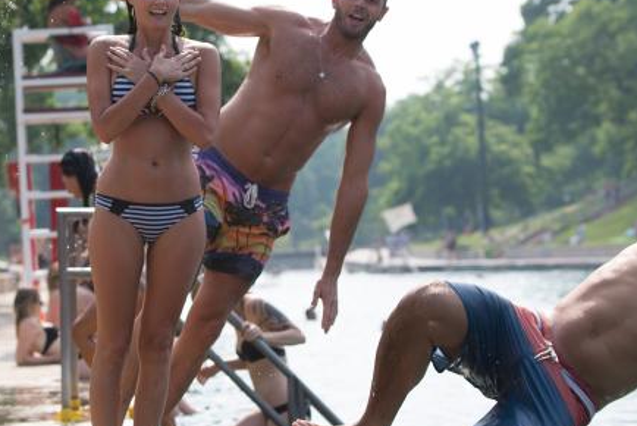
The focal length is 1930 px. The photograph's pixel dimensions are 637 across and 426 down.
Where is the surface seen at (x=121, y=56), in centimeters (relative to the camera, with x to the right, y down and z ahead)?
(-77, -61, 750)

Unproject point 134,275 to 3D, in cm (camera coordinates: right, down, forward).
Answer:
(-74, 25, 774)

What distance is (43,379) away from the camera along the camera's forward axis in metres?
14.8

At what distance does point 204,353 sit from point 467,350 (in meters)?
2.54

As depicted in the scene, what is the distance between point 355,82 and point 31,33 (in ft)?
38.3

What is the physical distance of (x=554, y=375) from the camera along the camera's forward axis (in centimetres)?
659

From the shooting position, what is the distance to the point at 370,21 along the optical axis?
26.5 feet

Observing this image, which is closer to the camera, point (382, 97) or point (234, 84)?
point (382, 97)

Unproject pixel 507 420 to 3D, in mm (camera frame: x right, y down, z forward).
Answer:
(624, 688, 6450)

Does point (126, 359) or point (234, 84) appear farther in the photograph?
point (234, 84)

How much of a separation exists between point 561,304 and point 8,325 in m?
18.9

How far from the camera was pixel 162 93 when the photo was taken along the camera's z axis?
7424mm

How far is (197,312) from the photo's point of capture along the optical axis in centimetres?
862

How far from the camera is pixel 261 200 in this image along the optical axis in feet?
27.5

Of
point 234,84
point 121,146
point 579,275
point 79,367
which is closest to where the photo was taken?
point 121,146

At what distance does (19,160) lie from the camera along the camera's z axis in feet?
63.5

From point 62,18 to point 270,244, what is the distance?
38.2 ft

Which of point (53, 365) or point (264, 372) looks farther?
point (53, 365)

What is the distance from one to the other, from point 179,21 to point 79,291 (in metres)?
6.71

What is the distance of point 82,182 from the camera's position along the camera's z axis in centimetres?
1229

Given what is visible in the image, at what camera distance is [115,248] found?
767 cm

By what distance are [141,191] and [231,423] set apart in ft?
28.1

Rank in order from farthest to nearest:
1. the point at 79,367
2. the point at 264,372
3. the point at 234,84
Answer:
1. the point at 234,84
2. the point at 79,367
3. the point at 264,372
